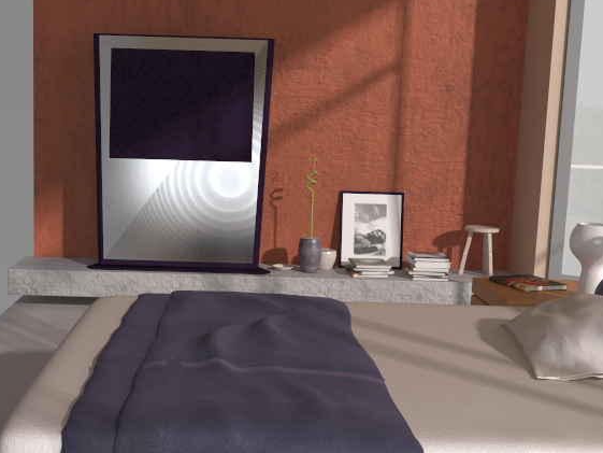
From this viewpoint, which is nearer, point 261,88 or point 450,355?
point 450,355

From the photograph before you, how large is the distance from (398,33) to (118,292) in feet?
8.78

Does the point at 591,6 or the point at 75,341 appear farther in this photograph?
the point at 591,6

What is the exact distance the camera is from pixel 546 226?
6522 mm

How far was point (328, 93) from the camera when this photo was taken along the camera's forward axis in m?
6.89

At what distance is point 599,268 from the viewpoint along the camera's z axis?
4410 mm

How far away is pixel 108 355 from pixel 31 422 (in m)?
0.58

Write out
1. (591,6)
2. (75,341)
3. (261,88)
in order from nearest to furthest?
1. (75,341)
2. (261,88)
3. (591,6)

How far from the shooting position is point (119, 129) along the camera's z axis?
251 inches

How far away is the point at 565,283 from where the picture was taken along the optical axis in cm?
486

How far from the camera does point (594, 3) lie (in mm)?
23158

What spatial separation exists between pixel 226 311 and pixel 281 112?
3.42m

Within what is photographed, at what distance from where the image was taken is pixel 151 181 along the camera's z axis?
6.42 meters

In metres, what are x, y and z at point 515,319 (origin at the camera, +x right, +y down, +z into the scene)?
(0.79, 0.34, 3.58)

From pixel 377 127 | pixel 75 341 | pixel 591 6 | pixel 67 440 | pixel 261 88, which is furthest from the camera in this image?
pixel 591 6

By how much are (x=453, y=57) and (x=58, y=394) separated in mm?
4948

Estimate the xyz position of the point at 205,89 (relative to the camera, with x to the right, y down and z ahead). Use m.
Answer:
(-0.64, -0.92, 6.41)

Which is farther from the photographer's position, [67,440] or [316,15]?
[316,15]

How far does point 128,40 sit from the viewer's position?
6359 millimetres

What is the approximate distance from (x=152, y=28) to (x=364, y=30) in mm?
1506

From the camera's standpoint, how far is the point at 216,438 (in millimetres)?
2295

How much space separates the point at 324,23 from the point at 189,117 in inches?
48.0

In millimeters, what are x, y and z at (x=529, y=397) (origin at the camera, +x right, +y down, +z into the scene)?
(657, 495, 2795)
